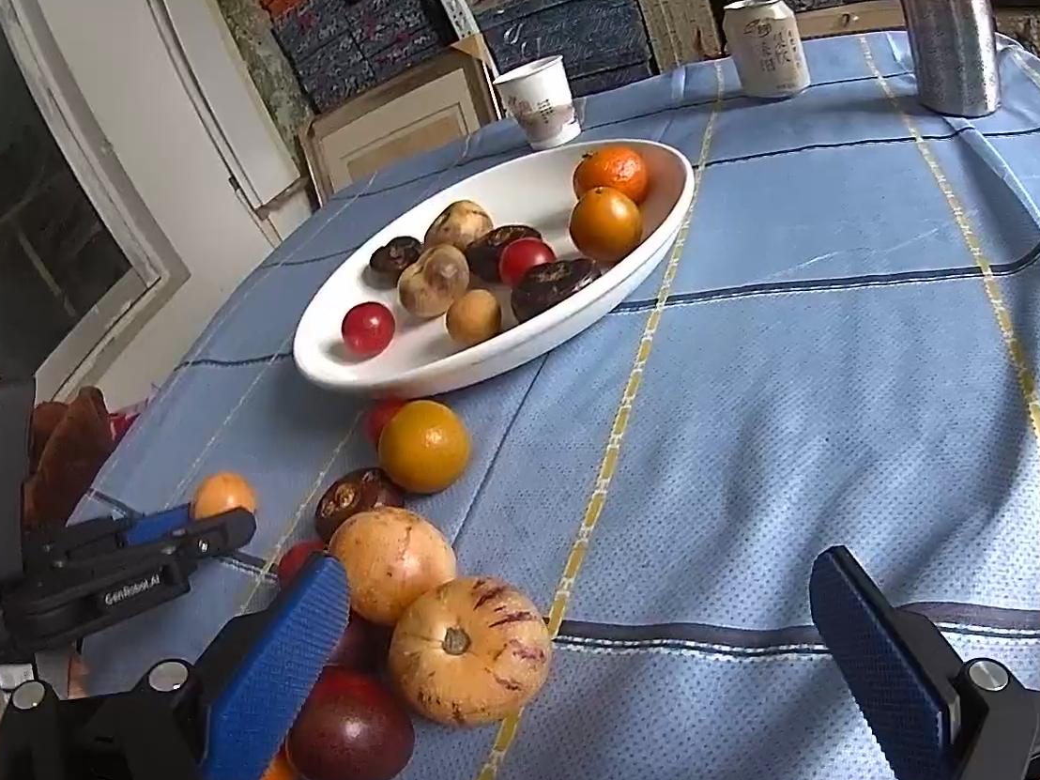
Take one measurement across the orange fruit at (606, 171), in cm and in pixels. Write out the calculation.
Physical size ≈ 4.3 cm
Opposite edges: (576, 167), (648, 177)
Apparent size = √((648 − 576)² + (177 − 167)²) = 73 px
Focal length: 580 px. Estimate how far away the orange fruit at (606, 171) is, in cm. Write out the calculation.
Depth = focal length × physical size / apparent size = 580 × 4.3 / 73 = 34.2 cm
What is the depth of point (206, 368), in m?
0.456
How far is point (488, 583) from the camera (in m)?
0.157
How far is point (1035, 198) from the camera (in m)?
0.228
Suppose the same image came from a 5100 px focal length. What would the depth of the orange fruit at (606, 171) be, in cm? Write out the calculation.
Depth = focal length × physical size / apparent size = 5100 × 4.3 / 73 = 300.4 cm
